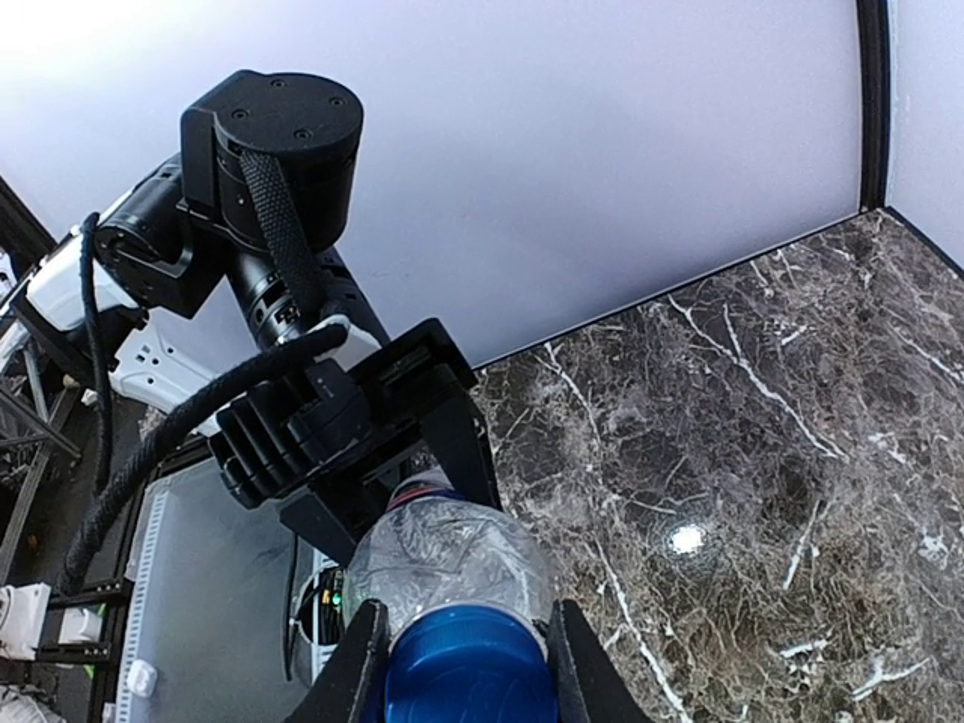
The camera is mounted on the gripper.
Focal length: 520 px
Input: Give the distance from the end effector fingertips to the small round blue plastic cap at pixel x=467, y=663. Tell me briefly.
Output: Close to 1.8 centimeters.
